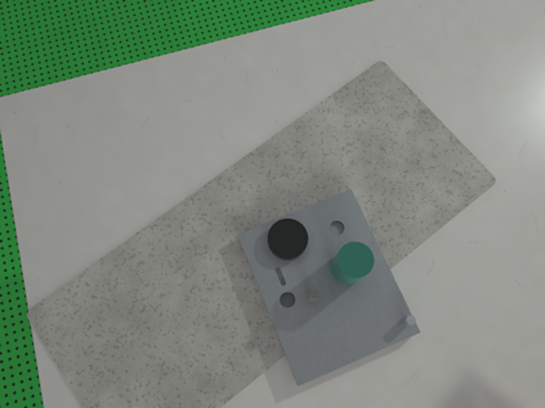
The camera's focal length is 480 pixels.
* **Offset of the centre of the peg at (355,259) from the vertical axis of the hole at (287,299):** 8.6 cm
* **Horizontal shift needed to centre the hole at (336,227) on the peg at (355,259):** 5.4 cm
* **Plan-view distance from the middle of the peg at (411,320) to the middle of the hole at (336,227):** 14.3 cm
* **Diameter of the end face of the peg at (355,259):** 4.2 cm
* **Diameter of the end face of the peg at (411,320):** 1.1 cm
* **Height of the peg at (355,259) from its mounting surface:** 6.5 cm
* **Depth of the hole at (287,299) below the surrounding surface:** 1.8 cm
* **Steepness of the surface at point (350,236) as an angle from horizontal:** 0°
